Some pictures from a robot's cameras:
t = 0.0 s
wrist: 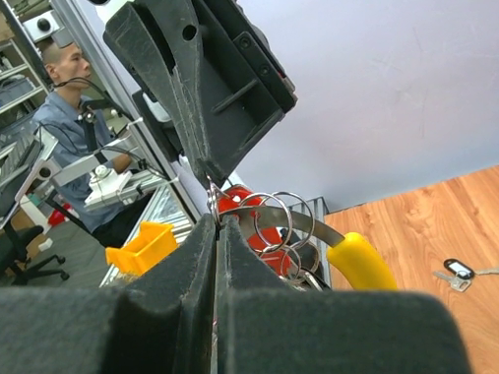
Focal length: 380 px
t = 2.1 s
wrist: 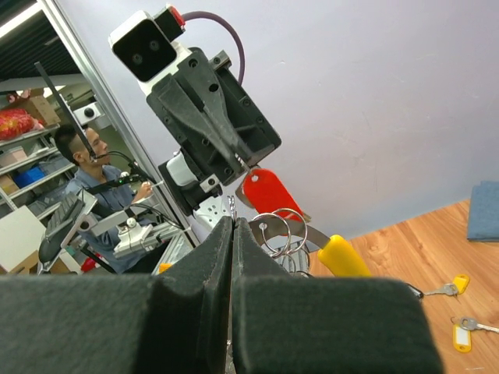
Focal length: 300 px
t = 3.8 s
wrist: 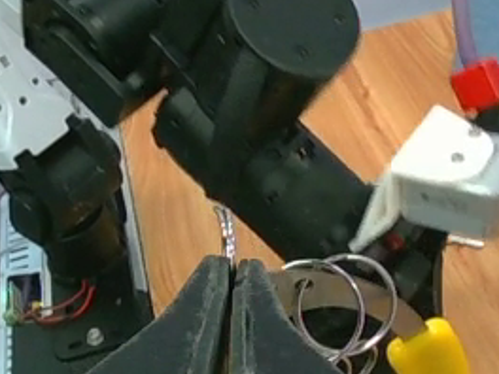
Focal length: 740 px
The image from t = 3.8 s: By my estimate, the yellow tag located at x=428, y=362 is 33cm from the camera.
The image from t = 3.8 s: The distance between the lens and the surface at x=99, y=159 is 56cm.
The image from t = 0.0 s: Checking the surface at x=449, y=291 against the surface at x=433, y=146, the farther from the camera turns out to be the surface at x=433, y=146.
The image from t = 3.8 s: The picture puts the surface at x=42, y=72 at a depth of 53cm.
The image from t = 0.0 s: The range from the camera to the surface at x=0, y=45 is 415cm.
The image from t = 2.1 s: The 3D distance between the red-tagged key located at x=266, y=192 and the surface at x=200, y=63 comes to 13cm.
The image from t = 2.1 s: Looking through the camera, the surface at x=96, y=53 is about 74cm away.
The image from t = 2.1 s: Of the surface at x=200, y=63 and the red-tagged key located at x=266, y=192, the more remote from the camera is the surface at x=200, y=63.
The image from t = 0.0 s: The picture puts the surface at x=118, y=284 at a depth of 91cm.
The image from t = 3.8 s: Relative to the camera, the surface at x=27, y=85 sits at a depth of 52cm.
